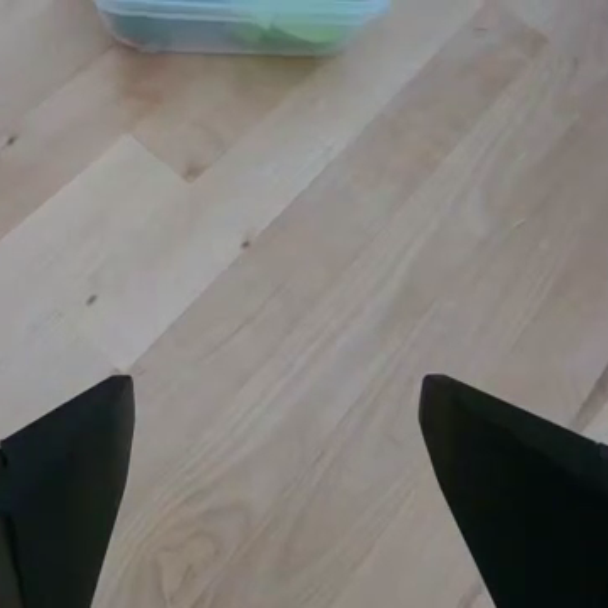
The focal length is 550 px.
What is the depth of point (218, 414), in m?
0.26
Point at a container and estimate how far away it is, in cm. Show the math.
Position in the image: (200, 36)
Edge pixels: (108, 27), (362, 27)
Span in pixels = 362 − 108 = 254 px
Actual span ≈ 13.8 cm
Distance from the camera = focal length × actual span / span in pixels = 550 × 13.8 / 254 = 29.9 cm
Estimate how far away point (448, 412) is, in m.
0.10
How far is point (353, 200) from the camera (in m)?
0.31
